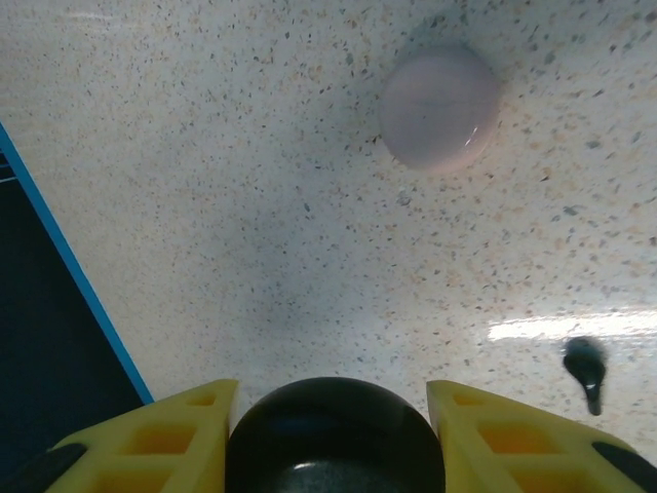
Find the distance between the closed pale pink case at (440, 106) and the camera. Reply in plain English. Around 6.1 inches.
Estimate the real-world distance between the round black charging case at (334, 443) and the closed pale pink case at (440, 106). Reply in plain English. Best guess: 5.1 inches.
Along the optical axis, what's the offset from the round black charging case at (334, 443) to point (540, 33)? Reply in plain English. Roughly 2.8 inches.
Which one is deeper in the image, point (380, 382) or point (453, 128)? Reply in plain English. That would be point (380, 382).
Okay, point (500, 254) versus point (178, 308): which one's closer to the camera? Reply in plain English. Point (500, 254), it seems.
Tell me the distance from the viewpoint to point (137, 445). Reply in plain English. 2.8 inches, roughly.
